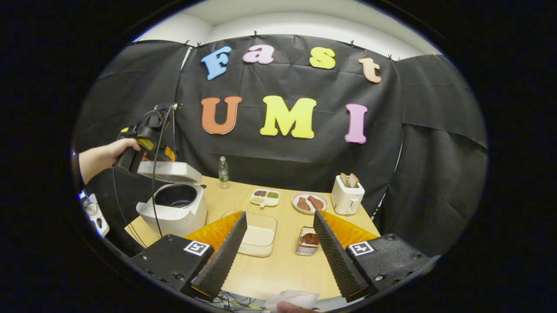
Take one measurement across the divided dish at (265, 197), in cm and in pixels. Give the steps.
True size ~ 16.3 cm
Edge pixels: (251, 195), (279, 200)
Size in pixels = sqrt((279 - 251)**2 + (200 - 195)**2) = 28 px
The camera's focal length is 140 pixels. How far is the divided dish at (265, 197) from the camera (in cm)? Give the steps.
Distance = focal length * true size / size in pixels = 140 * 16.3 / 28 = 81.5 cm
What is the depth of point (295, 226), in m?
0.557
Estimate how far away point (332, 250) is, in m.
0.078
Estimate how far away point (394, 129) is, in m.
0.771
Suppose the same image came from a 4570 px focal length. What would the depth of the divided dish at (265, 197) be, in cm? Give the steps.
Distance = focal length * true size / size in pixels = 4570 * 16.3 / 28 = 2660.4 cm
